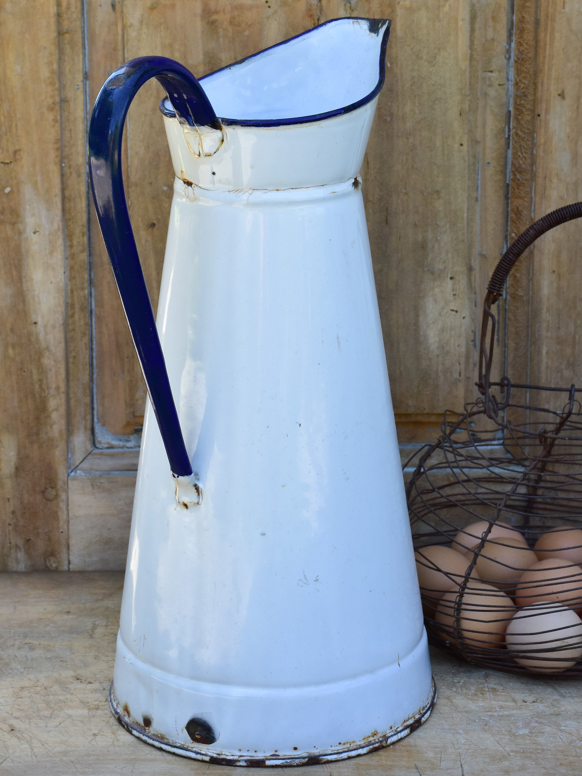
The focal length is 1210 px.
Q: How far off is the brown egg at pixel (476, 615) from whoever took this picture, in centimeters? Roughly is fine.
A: 77
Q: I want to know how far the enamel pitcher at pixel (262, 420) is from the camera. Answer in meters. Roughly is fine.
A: 0.69
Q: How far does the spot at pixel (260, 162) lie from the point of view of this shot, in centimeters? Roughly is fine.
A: 66
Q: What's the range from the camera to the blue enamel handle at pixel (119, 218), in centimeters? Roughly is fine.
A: 62
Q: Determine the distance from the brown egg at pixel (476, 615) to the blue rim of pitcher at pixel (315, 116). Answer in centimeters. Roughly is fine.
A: 33
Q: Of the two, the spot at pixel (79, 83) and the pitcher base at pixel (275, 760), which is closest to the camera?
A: pitcher base at pixel (275, 760)
